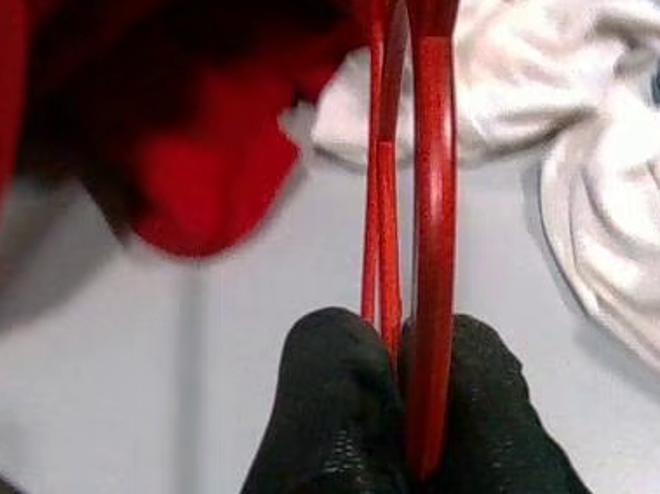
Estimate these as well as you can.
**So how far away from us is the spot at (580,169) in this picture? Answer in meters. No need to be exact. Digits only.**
0.28

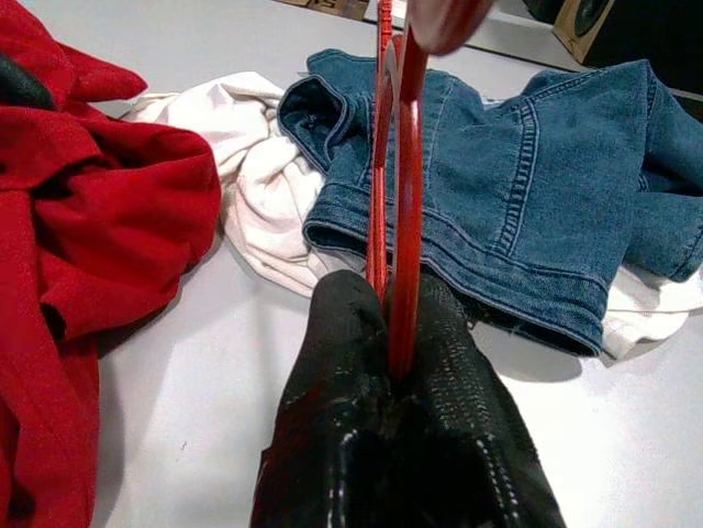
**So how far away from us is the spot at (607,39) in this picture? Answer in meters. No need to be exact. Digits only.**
0.66

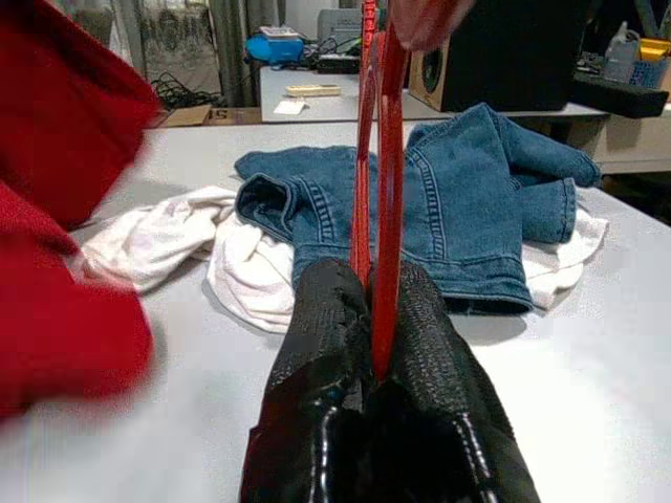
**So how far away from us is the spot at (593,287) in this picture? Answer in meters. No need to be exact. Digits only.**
0.33

